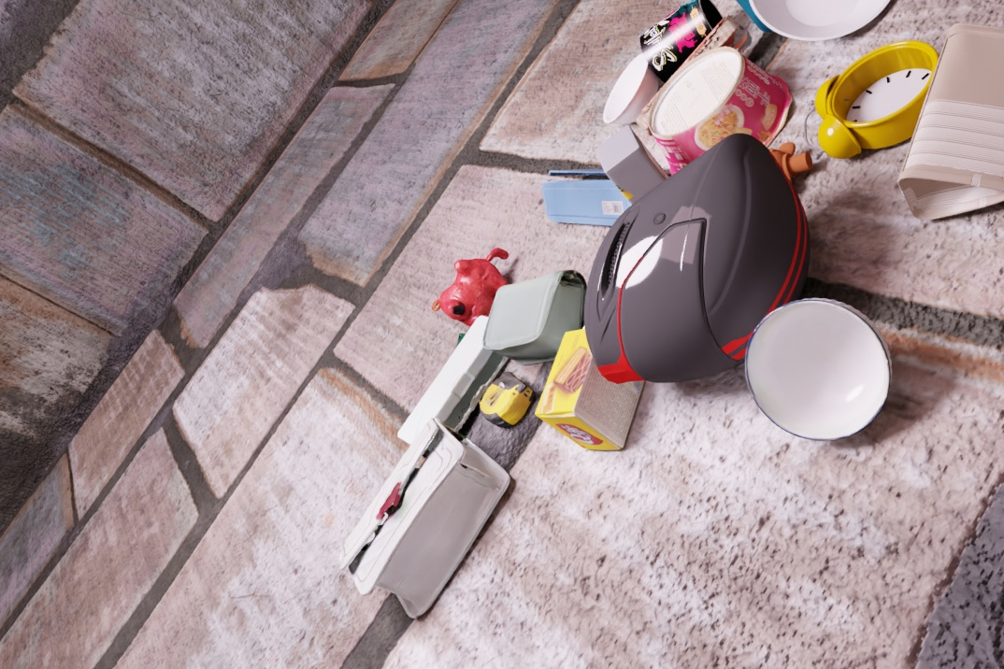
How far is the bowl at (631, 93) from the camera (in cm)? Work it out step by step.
Opposite edges: (648, 62), (604, 122)
Physical span ≈ 10.6 cm
Span in pixels = √((648 - 604)² + (122 - 62)²) = 74 px
Focal length ≈ 860 px
Depth = focal length × physical span / span in pixels = 860 × 10.6 / 74 = 123.2 cm
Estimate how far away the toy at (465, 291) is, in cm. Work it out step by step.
Opposite edges: (497, 247), (457, 320)
Physical span ≈ 12.0 cm
Span in pixels = √((497 - 457)² + (320 - 247)²) = 83 px
Depth = focal length × physical span / span in pixels = 860 × 12.0 / 83 = 124.3 cm
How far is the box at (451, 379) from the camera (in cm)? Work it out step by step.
Opposite edges: (489, 318), (404, 441)
Physical span ≈ 19.6 cm
Span in pixels = √((489 - 404)² + (441 - 318)²) = 150 px
Depth = focal length × physical span / span in pixels = 860 × 19.6 / 150 = 112.4 cm
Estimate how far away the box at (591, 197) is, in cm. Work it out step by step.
Opposite edges: (542, 195), (630, 199)
Physical span ≈ 11.9 cm
Span in pixels = √((630 - 542)² + (199 - 195)²) = 88 px
Depth = focal length × physical span / span in pixels = 860 × 11.9 / 88 = 116.3 cm
